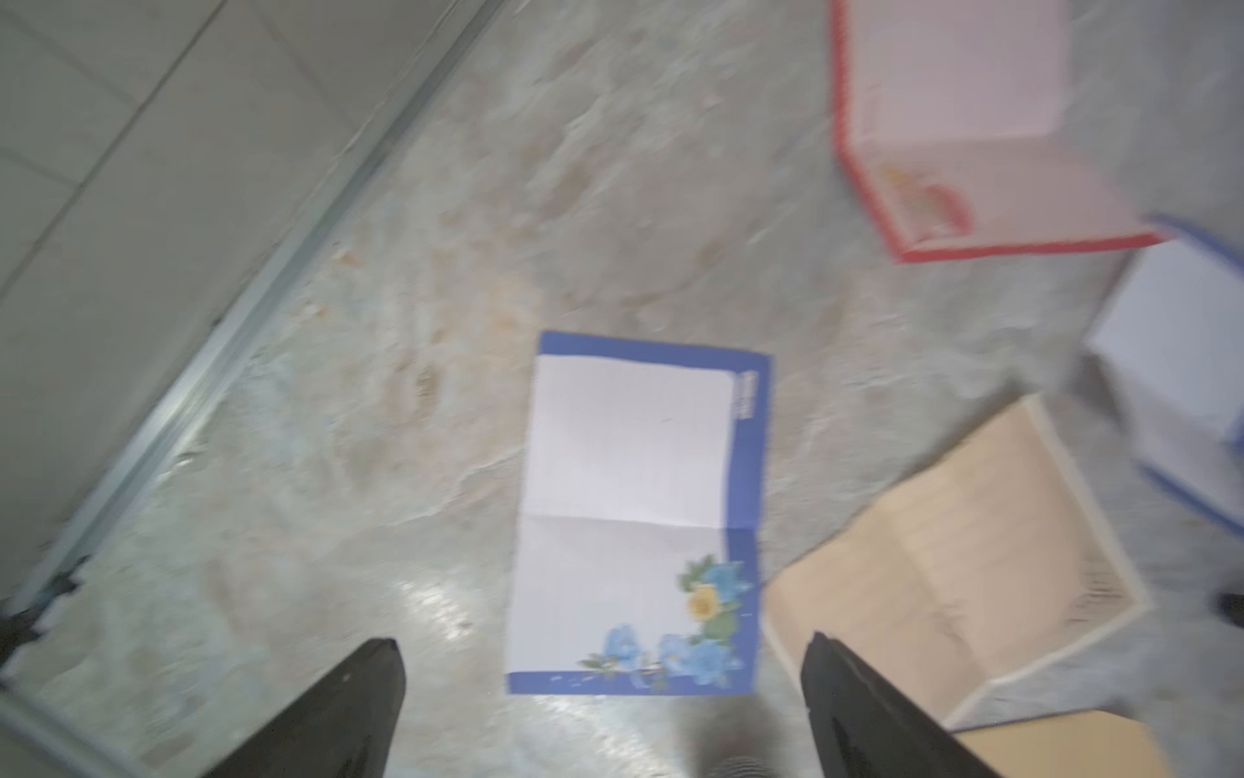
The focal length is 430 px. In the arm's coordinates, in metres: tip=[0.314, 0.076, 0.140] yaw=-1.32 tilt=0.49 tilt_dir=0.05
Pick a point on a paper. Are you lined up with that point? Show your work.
Paper: pixel (978, 574)
Where the gripper would land: (578, 516)
Error right in the image ≈ 0.219 m
Error up in the image ≈ -0.035 m
Image right, in the arm's axes = (cos(yaw), sin(yaw)) = (cos(-1.32), sin(-1.32)) = (0.248, -0.969)
Image up, in the arm's axes = (-sin(yaw), cos(yaw)) = (0.969, 0.248)
Move = error right * image right + error up * image up = 0.219 * (0.248, -0.969) + (-0.035) * (0.969, 0.248) = (0.020, -0.221) m
Target = tip + move = (0.314, 0.076) + (0.020, -0.221) = (0.334, -0.145) m
Distance to move = sqrt(0.020^2 + (-0.221)^2) = 0.222 m
Lined up (within 0.02 m)? 0.222 >= 0.02, so no
